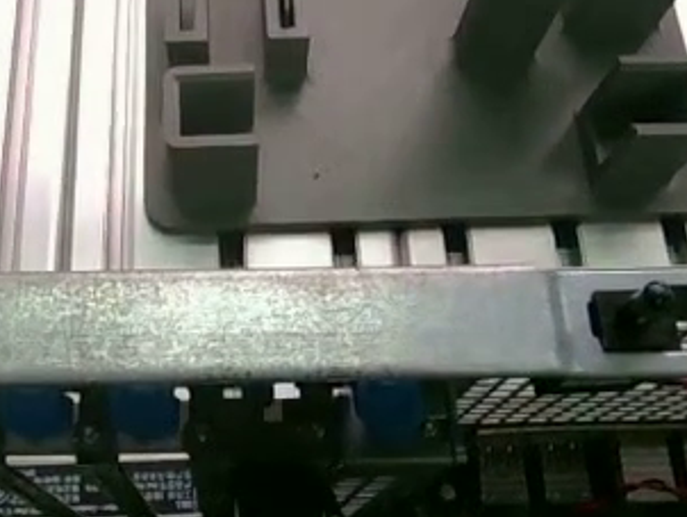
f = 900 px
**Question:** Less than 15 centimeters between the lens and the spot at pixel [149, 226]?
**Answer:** no

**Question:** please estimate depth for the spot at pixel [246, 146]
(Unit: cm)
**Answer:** Estimated at 28.0 centimeters.

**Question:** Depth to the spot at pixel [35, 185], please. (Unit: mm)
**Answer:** The depth is 313 millimeters.

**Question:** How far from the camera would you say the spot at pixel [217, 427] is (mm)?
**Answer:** 161 millimeters.

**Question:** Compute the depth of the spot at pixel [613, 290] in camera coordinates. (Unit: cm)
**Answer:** 13.6 centimeters, roughly.

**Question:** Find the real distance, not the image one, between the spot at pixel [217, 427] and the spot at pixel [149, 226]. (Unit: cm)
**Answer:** Just about 16.3 centimeters.

